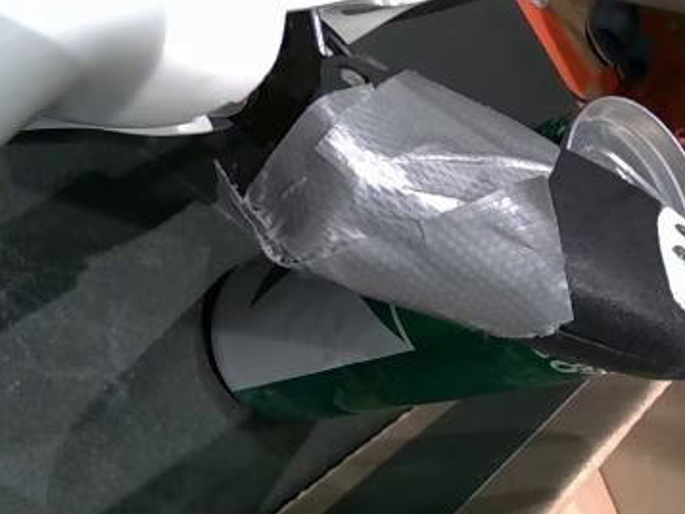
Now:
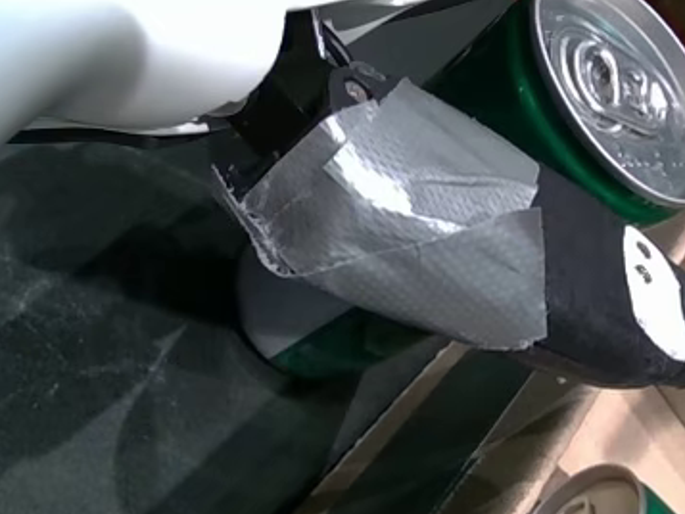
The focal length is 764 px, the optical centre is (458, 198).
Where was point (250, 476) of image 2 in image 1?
[187, 508]
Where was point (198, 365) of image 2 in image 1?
[162, 385]
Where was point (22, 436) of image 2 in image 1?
out of view
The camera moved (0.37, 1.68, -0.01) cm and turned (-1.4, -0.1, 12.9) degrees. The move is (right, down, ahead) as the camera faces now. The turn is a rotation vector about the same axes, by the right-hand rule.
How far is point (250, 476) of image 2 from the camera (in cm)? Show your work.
In image 1: (187, 508)
Lens distortion: small
Corrected for the turn = (187, 508) rotated by (1.4, 0.1, -12.9) degrees = (264, 538)
Shift in y = 538 - 476 = 62 px
Pixels from centre = 538 - 198 = 340 px
Depth = (focal length * move down - pixels from centre * move ahead) / shift = (764 * 1.68 - 340 * (-0.01)) / 62 = (1283.52 - (-3.4)) / 62 = 1286.92 / 62 = 20.8 cm
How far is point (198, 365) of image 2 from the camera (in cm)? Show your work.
In image 1: (162, 385)
Lens distortion: small
Corrected for the turn = (162, 385) rotated by (1.4, 0.1, -12.9) degrees = (212, 426)
Shift in y = 426 - 365 = 61 px
Pixels from centre = 426 - 198 = 228 px
Depth = (focal length * move down - pixels from centre * move ahead) / shift = (764 * 1.68 - 228 * (-0.01)) / 61 = (1283.52 - (-2.28)) / 61 = 1285.8 / 61 = 21.1 cm
